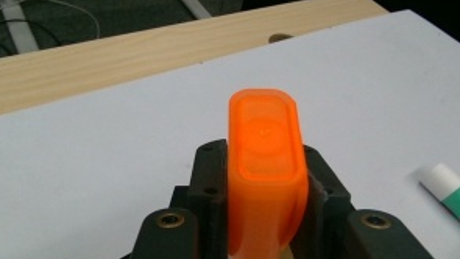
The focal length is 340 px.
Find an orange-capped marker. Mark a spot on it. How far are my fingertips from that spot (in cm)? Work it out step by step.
Where the fingertips would meet: pixel (262, 173), depth ≈ 11.2 cm
Orange-capped marker: pixel (261, 183), depth ≈ 8.0 cm
Ahead = object depth - fingertip depth = 8.0 - 11.2 = -3.2 cm
Right of the fingertips ≈ -0.3 cm
Down from the fingertips ≈ 0.2 cm
Total distance = sqrt(ahead^2 + right^2 + down^2) = sqrt((-3.2)^2 + (-0.3)^2 + 0.2^2) = 3.2 cm
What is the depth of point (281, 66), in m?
0.38
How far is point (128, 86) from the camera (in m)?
0.32
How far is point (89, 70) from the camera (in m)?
0.35
